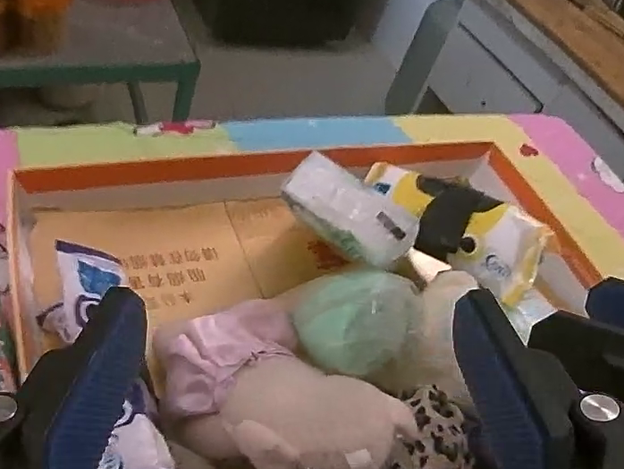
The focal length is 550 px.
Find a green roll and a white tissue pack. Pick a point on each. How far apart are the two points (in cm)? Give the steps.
Green roll: at (356, 318), depth ≈ 18.6 cm
White tissue pack: at (346, 214), depth ≈ 21.8 cm
Offset in the image plane ≈ 3.3 cm
Depth offset = 21.8 - 18.6 = 3.2 cm
Straight-line distance = √(offset in the image plane² + depth offset²) = √(3.3² + 3.2²) = 4.6 cm
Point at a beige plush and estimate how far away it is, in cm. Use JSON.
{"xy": [315, 420], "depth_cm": 14.4}
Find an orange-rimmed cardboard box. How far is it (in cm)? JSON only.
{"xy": [224, 160], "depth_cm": 27.4}
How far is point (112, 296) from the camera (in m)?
0.11
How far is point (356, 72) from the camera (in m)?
2.13
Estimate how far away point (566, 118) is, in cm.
95.0
